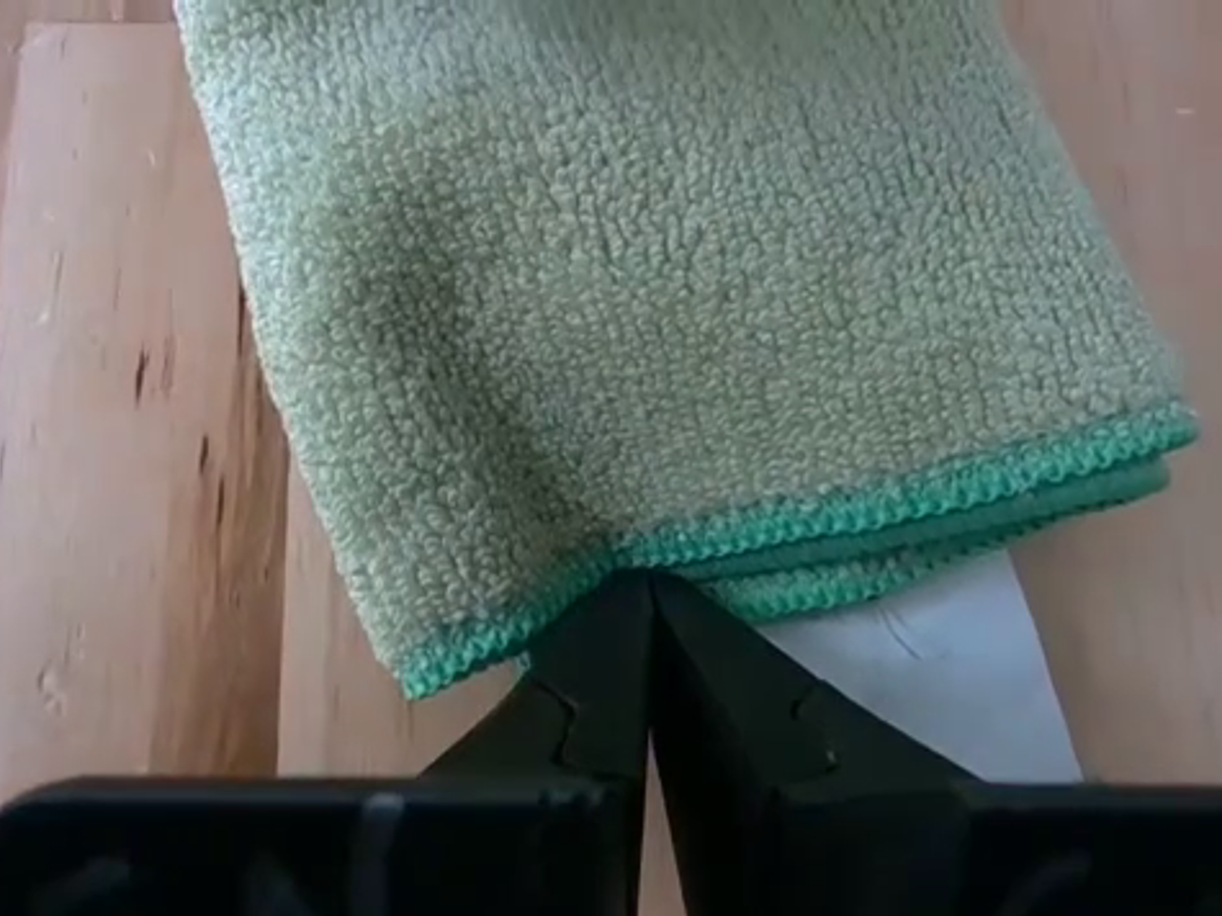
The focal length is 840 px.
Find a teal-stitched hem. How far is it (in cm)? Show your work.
Location: (935, 515)
Edge pixels: (784, 502), (810, 612)
Size in the image = sqrt((810 - 784)^2 + (612 - 502)^2) = 113 px
Actual size ≈ 1.4 cm
Distance from the camera = focal length * actual size / size in the image = 840 * 1.4 / 113 = 10.4 cm
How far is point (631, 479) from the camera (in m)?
0.101
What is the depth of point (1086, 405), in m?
0.100
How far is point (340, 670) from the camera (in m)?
0.105
